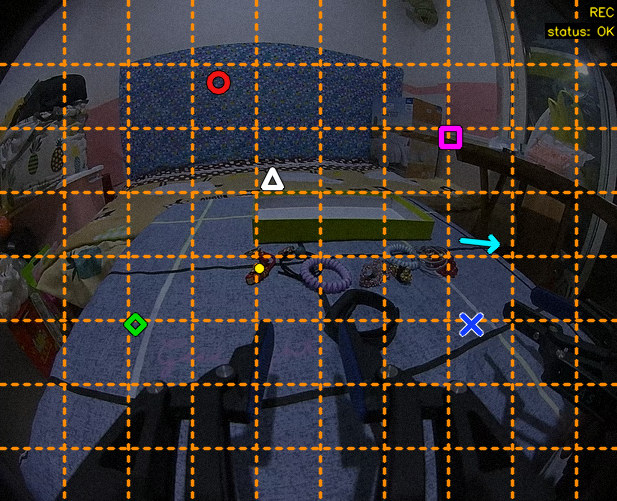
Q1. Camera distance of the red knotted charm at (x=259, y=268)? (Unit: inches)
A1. 9.5 inches

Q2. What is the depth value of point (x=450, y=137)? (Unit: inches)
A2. 46.3 inches

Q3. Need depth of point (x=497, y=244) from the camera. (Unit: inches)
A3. 34.5 inches

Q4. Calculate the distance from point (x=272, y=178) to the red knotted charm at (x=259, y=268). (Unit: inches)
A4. 33.9 inches

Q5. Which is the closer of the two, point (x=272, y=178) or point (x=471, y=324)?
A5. point (x=471, y=324)

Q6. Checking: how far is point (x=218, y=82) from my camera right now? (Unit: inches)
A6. 40.3 inches

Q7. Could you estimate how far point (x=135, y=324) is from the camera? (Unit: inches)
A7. 6.4 inches

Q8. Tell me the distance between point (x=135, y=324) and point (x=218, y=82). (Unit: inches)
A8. 57.7 inches

